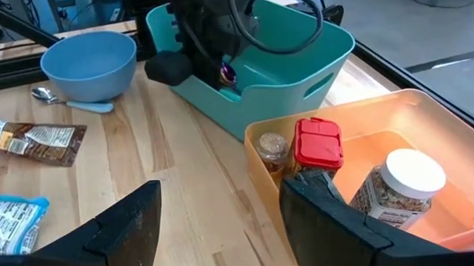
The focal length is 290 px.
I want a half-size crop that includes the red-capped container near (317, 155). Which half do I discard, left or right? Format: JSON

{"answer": "left"}

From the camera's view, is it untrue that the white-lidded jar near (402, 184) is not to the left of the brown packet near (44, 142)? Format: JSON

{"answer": "no"}

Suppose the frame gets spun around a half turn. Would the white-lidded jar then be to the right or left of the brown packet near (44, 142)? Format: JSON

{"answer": "left"}

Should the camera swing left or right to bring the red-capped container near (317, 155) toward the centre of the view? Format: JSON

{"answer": "right"}

